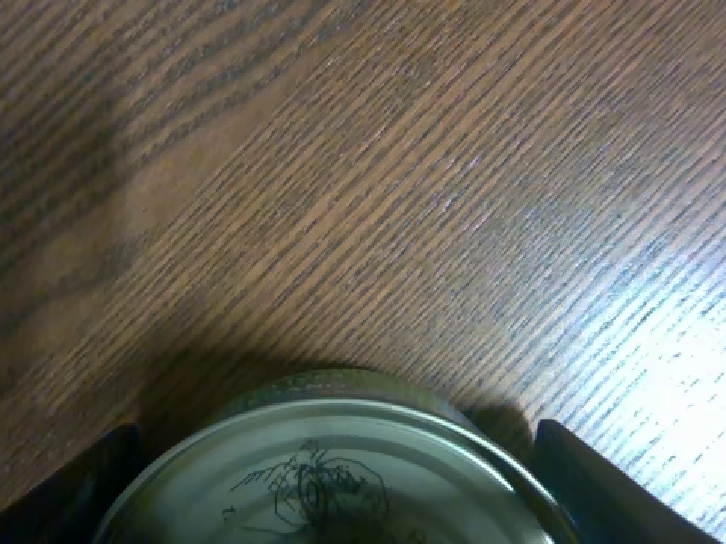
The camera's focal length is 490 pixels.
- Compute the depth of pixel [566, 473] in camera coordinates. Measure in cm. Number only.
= 8.0
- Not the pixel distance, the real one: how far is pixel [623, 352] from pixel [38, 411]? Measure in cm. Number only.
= 12.1
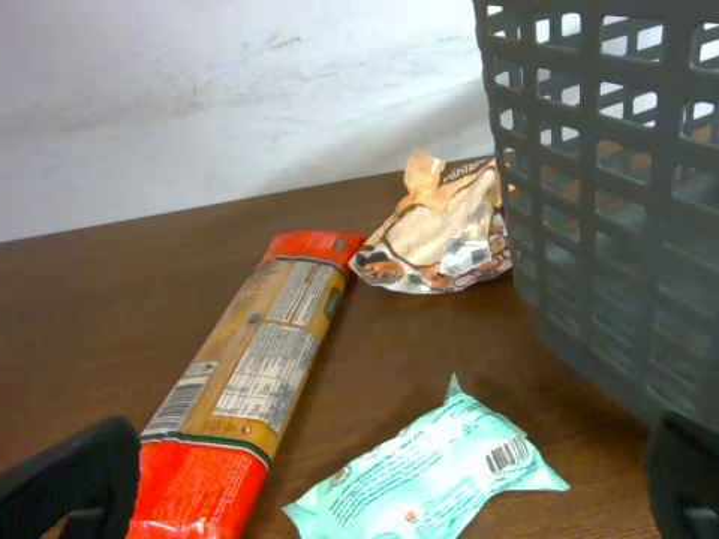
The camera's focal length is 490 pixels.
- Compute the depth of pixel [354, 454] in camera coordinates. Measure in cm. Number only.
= 29.0
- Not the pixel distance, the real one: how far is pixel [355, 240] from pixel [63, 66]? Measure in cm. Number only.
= 37.3
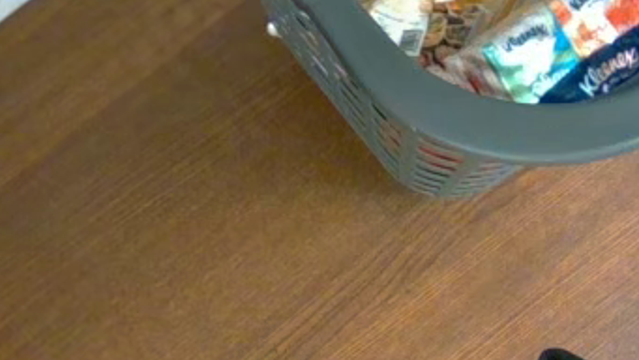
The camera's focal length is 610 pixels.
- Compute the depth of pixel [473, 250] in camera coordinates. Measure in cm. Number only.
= 46.5
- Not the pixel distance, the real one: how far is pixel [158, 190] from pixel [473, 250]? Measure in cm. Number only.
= 24.9
